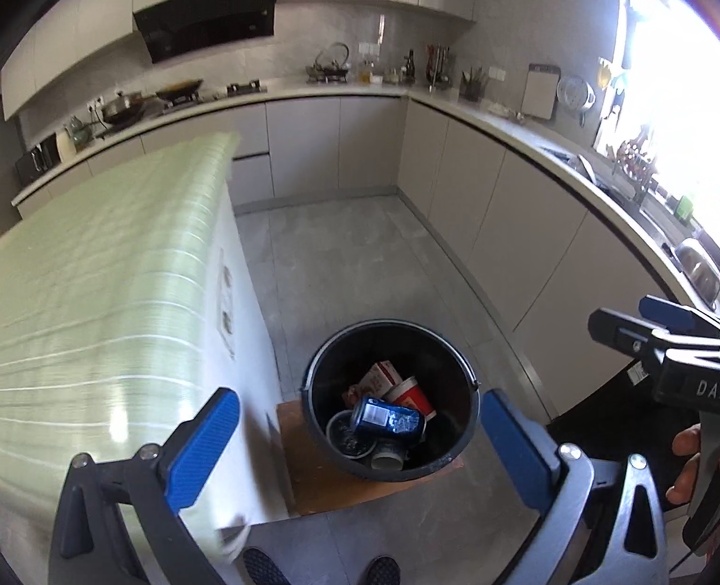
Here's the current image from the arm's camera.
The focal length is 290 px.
Measured from the camera, the point at column 213, row 120 is 1237 millimeters away.
Measured from the camera, the point at column 307, row 134 is 1515 millimeters away.
Measured from the camera, the point at column 554, row 391 is 921 millimeters away.
